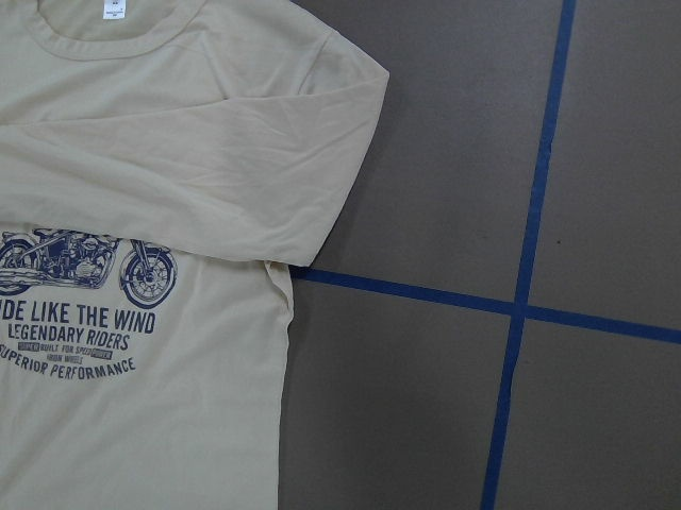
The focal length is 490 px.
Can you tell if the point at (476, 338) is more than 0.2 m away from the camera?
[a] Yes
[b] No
a

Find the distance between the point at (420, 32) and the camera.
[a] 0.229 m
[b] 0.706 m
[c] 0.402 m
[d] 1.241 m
c

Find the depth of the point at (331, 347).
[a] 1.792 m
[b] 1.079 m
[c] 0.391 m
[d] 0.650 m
c

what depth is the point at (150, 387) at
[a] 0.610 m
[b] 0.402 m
b

